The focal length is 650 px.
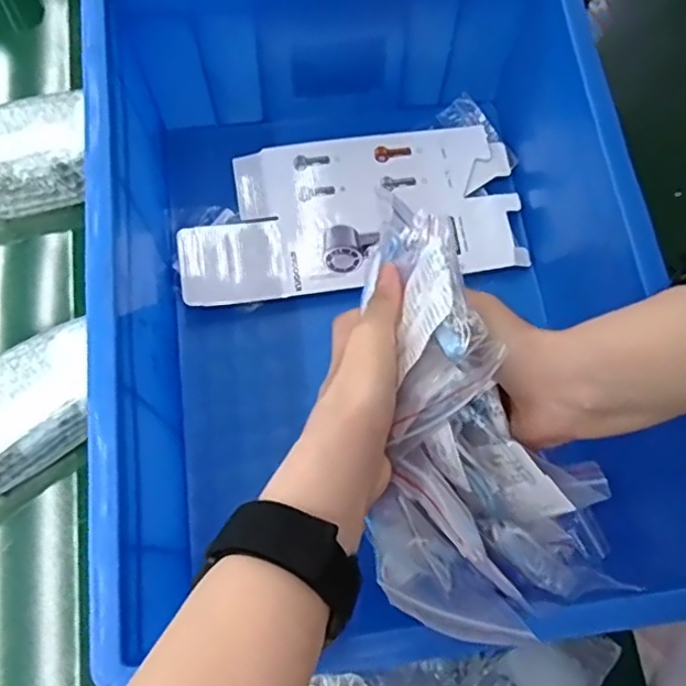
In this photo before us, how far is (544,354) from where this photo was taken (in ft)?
0.969

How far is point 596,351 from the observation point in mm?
282

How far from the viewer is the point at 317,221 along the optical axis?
21.92 inches

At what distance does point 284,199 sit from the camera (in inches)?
21.98

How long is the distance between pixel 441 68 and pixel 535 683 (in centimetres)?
49.2

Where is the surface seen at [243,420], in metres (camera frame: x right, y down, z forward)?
(-0.079, 0.062, 0.517)

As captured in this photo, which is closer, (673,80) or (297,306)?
(297,306)

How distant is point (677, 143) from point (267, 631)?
1918 mm

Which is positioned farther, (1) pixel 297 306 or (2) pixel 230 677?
(1) pixel 297 306

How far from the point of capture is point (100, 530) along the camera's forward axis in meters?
0.344

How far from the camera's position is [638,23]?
5.449 feet

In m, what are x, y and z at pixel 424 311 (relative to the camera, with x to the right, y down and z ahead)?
(0.038, -0.015, 0.303)

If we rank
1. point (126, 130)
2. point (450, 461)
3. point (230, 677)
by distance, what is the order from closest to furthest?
point (230, 677) < point (450, 461) < point (126, 130)

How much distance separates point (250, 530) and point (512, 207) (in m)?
0.421

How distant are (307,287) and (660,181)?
1.653 m

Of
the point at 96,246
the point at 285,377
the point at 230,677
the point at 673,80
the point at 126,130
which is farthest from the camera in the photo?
the point at 673,80

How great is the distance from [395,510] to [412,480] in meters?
0.017

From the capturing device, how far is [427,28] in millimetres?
540

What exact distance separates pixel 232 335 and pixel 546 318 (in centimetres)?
25.9

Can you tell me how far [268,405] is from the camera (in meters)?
0.528

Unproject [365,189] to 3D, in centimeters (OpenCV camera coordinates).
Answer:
(1.9, -13.2, 56.5)

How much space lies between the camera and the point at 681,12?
160.8 centimetres

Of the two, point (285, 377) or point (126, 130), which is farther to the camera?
point (285, 377)
